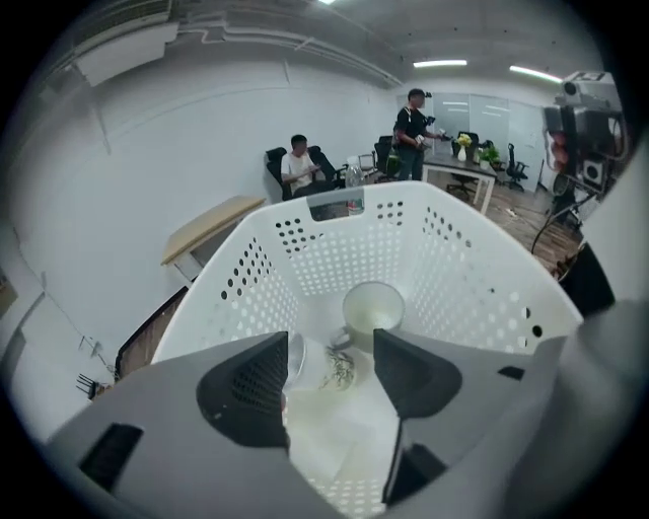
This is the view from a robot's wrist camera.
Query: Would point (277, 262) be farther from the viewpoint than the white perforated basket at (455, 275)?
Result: Yep.
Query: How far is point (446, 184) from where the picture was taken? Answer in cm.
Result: About 262 centimetres from the camera.
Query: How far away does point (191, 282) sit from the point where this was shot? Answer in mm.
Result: About 1016 millimetres from the camera.
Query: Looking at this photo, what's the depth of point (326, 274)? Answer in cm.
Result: It's 28 centimetres away.
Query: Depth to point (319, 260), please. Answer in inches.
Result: It's roughly 10 inches from the lens.
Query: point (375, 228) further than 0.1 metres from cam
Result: Yep.
